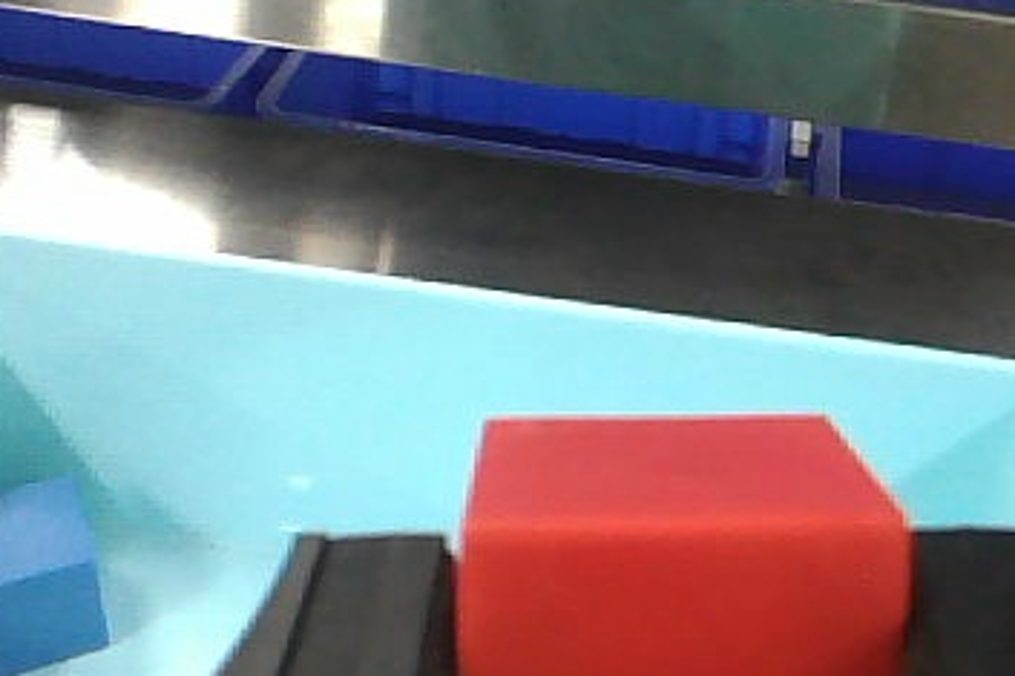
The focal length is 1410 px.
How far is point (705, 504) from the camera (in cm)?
10.2
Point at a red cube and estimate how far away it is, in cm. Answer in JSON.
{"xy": [677, 663], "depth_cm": 10.1}
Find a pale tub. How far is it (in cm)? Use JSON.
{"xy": [355, 361], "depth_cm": 38.1}
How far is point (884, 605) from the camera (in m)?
0.10
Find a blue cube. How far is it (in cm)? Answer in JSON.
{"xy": [27, 579], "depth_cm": 35.9}
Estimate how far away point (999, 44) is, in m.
0.56
